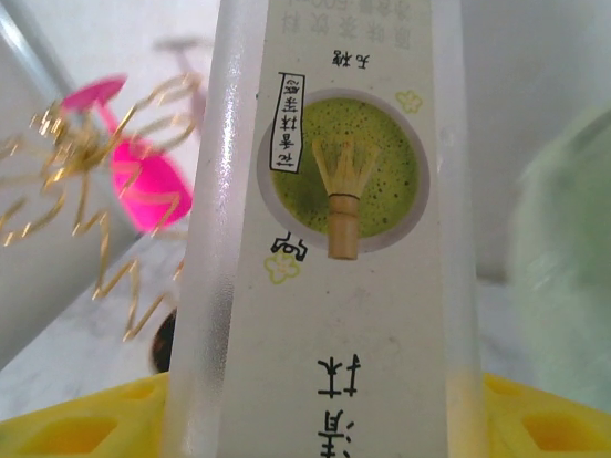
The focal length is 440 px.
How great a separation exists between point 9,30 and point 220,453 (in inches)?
30.99

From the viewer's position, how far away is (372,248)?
0.07m

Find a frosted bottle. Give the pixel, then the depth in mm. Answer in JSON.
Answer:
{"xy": [329, 235], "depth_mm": 69}

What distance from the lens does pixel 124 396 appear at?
78 mm

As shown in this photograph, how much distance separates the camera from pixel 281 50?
0.257ft

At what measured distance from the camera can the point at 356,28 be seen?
3.21 inches

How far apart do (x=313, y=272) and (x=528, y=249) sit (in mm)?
142

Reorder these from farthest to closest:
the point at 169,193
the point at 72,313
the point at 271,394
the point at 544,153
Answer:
the point at 72,313
the point at 169,193
the point at 544,153
the point at 271,394

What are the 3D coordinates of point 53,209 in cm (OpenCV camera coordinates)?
(-42.7, -3.3, 74.0)

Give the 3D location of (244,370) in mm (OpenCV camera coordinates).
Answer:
(-9, 20, 63)

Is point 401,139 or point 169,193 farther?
point 169,193

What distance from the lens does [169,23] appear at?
1.629 ft

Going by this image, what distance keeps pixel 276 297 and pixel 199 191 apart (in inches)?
1.00

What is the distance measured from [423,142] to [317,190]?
21 millimetres

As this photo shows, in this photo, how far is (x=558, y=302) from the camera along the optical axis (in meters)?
0.15

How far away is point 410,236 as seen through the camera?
0.07m

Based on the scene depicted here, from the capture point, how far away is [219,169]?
7.7cm

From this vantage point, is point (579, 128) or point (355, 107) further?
point (579, 128)
